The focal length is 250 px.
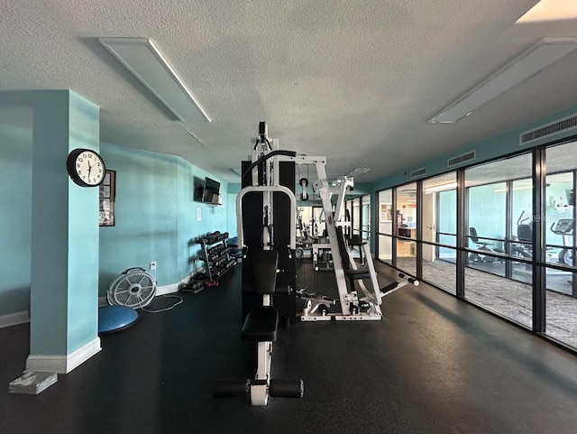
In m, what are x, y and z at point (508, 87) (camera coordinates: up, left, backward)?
(1.08, -1.84, -2.07)

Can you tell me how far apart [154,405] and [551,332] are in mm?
4225

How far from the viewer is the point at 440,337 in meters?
2.82

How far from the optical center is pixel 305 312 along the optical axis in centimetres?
336

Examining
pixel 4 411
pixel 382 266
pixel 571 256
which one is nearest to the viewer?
pixel 4 411

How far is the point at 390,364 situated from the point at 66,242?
313cm

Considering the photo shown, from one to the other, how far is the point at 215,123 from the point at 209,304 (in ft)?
8.79

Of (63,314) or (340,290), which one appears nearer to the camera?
(63,314)

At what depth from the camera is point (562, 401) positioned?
185 cm

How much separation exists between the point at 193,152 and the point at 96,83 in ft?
7.29

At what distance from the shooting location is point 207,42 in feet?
5.17

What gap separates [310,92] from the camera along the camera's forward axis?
2.20 meters

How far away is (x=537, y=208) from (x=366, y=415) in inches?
116

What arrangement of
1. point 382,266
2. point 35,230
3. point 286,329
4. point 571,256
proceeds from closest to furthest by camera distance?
point 35,230 < point 286,329 < point 571,256 < point 382,266

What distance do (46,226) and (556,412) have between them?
4.25 m

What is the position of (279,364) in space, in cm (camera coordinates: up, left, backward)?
(-138, 8, -232)

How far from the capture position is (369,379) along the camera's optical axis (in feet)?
6.89

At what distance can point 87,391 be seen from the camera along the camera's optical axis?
1946mm

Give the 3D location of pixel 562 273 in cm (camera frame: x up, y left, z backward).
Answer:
(-121, -582, -527)

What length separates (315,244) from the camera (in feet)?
11.5

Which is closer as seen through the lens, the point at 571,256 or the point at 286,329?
the point at 286,329

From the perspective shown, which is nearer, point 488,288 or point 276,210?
point 276,210

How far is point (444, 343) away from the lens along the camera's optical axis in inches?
106
